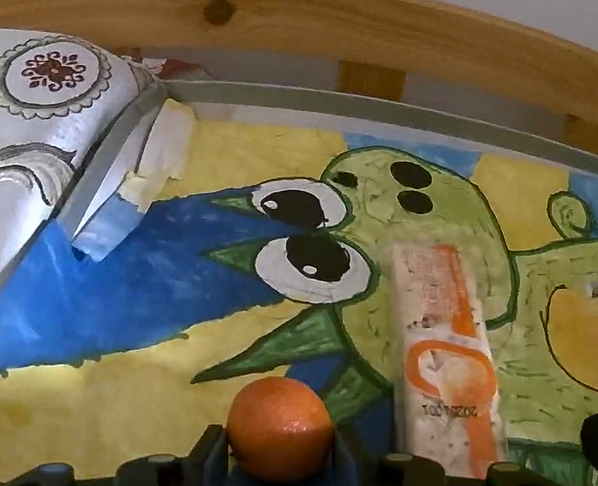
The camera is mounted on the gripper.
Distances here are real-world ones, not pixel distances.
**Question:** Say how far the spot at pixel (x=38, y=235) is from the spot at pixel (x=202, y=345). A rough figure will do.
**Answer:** Looks like 9 centimeters.

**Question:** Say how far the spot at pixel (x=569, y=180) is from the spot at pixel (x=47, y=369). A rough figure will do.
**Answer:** Looks like 32 centimeters.

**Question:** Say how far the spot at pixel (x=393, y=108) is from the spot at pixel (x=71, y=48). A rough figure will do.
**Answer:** Looks like 20 centimeters.

